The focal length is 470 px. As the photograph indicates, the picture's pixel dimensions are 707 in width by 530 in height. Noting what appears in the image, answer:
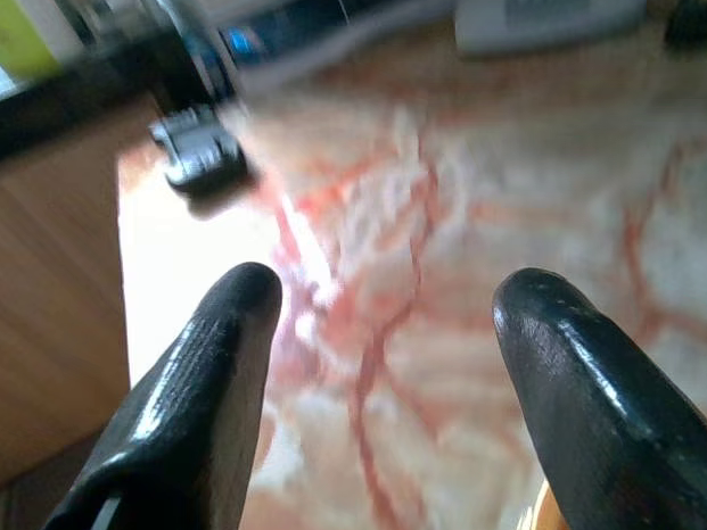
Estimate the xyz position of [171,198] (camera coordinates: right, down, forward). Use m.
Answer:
(-0.216, -0.079, 0.549)

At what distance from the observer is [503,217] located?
14.21 inches

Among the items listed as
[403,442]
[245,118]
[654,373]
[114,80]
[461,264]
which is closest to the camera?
[654,373]

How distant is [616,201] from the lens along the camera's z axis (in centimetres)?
33.8

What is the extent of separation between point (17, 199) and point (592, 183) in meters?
0.976

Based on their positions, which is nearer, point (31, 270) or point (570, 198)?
point (570, 198)

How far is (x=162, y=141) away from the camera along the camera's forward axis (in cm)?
60.9

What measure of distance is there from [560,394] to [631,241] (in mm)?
281

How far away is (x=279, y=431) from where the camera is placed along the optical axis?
0.276 metres

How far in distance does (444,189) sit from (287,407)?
23.2cm

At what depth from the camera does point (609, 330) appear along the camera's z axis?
0.241 ft

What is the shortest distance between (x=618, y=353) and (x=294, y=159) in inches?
19.44

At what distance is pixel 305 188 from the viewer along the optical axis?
18.82 inches

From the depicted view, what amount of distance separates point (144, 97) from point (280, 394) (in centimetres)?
79.9

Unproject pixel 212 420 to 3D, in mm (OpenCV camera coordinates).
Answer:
(-18, 20, 61)

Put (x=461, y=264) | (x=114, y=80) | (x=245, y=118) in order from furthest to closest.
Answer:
(x=114, y=80) > (x=245, y=118) > (x=461, y=264)

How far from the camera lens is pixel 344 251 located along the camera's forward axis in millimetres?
385

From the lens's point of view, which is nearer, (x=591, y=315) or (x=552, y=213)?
(x=591, y=315)

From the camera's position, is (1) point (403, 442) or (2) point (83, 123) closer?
(1) point (403, 442)

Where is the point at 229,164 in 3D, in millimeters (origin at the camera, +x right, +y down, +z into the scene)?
(-141, -114, 524)

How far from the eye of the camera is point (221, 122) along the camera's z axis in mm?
696

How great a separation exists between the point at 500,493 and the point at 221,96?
0.893m

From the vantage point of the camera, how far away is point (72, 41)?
844 mm
